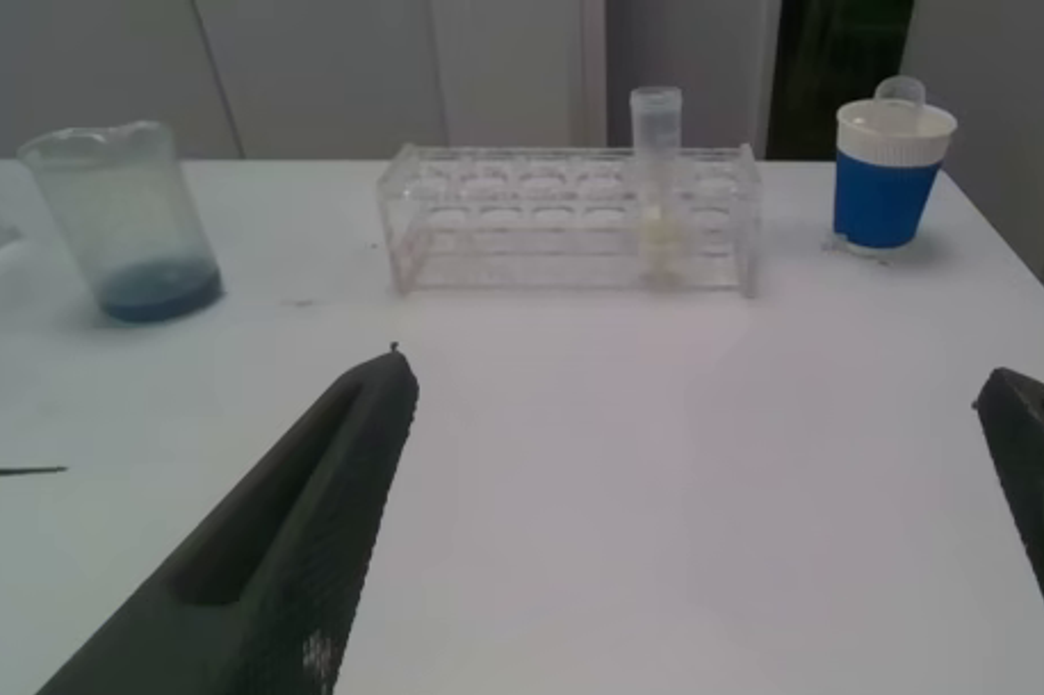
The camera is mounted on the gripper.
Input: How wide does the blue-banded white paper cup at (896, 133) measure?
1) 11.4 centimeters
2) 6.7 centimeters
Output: 2
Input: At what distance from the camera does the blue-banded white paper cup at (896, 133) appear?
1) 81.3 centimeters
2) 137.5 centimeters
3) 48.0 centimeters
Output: 3
